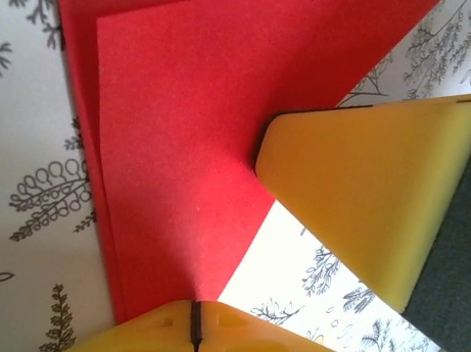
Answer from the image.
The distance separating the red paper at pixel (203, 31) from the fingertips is 6 centimeters.
